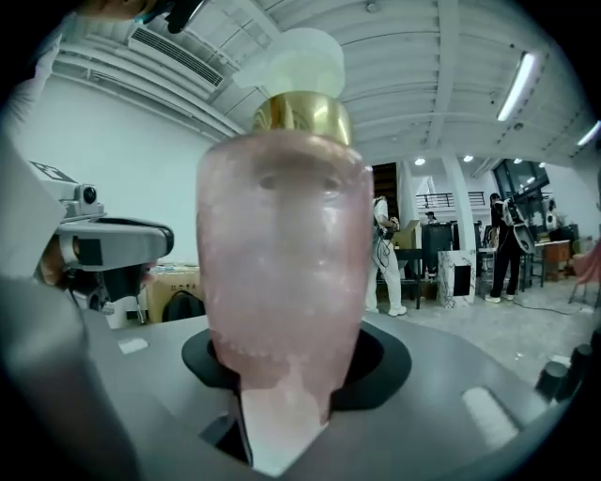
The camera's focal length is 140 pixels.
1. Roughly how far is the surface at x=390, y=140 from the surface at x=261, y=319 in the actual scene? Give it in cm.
314.0 centimeters
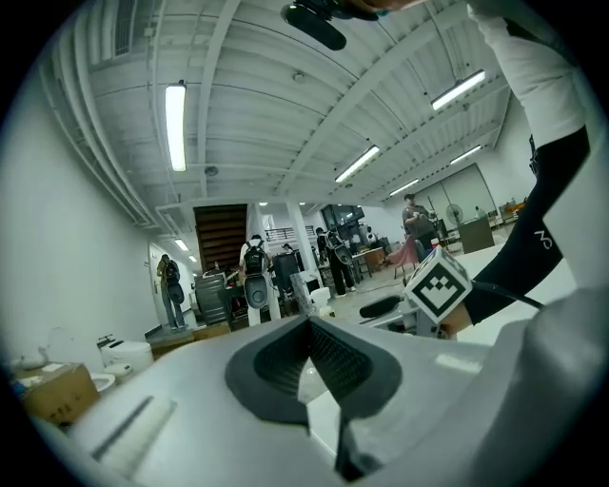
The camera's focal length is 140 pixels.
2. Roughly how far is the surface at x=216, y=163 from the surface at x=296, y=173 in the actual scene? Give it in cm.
144.0 centimeters
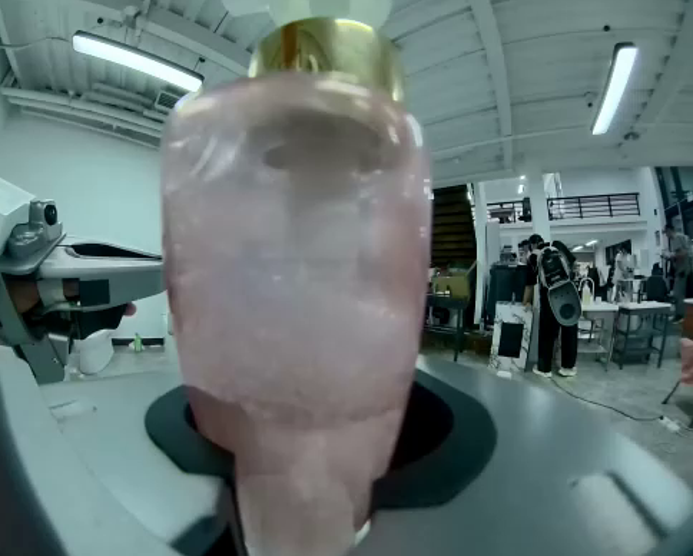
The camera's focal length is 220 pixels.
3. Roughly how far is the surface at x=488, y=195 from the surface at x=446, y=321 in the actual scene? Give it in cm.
338.2 centimeters
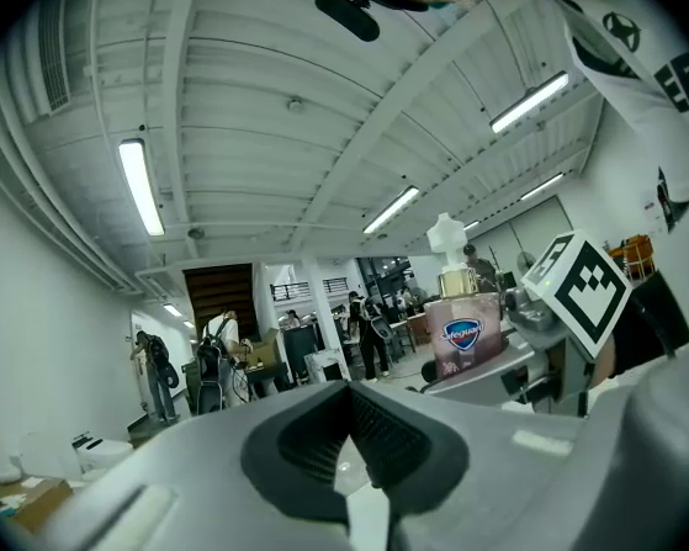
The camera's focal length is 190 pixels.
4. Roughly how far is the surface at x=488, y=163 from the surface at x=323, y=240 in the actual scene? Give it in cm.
325.5 centimeters
